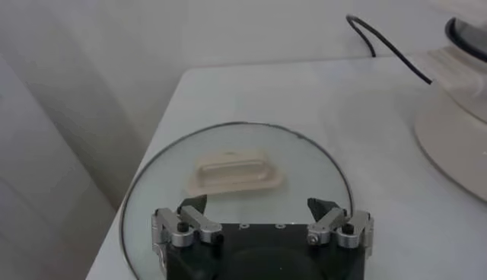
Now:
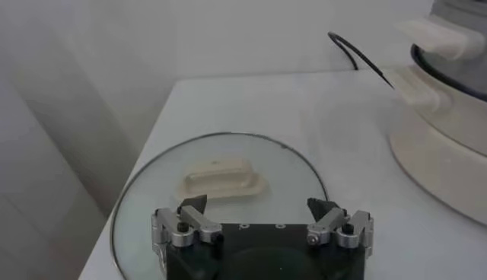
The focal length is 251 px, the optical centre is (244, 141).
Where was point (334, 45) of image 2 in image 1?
[352, 30]
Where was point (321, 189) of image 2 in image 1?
[342, 182]
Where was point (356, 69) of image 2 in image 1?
[374, 56]
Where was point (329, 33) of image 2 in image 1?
[348, 16]
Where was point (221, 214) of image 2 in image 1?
[236, 207]
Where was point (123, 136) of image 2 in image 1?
[131, 128]
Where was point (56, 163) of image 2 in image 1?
[65, 156]
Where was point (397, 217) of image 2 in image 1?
[428, 214]
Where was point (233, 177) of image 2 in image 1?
[249, 169]
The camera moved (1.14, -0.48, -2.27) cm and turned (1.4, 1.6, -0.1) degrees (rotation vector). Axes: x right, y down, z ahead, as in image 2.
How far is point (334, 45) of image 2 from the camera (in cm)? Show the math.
In image 1: (352, 30)
Lens distortion: small
Without the rotation = (352, 30) rotated by (-1.4, -1.6, 0.1) degrees = (343, 39)
Disparity in x = 343 - 334 = 9 px, too small to triangulate
Estimated depth ≈ 58.5 cm
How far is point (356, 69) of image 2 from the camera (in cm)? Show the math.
In image 1: (374, 56)
Lens distortion: small
Without the rotation = (374, 56) rotated by (-1.4, -1.6, 0.1) degrees = (364, 64)
Disparity in x = 364 - 356 = 8 px, too small to triangulate
Estimated depth ≈ 62.2 cm
